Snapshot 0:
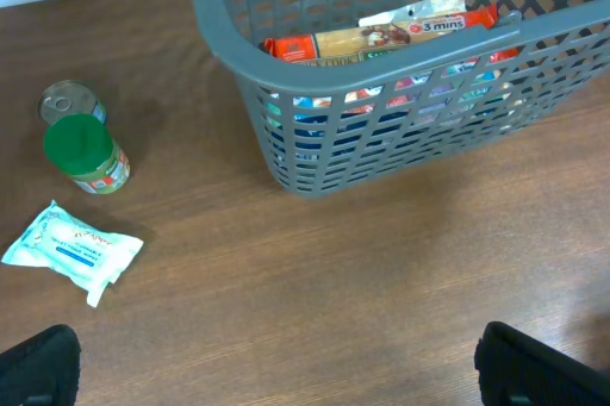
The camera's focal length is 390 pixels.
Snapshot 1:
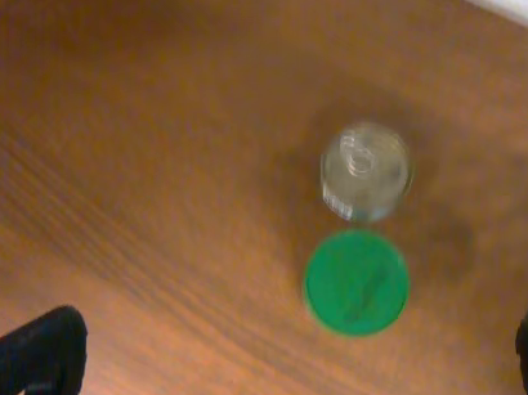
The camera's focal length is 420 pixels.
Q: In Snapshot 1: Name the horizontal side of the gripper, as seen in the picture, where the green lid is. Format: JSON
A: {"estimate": "right"}
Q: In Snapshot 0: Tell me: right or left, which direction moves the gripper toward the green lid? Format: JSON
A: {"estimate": "left"}
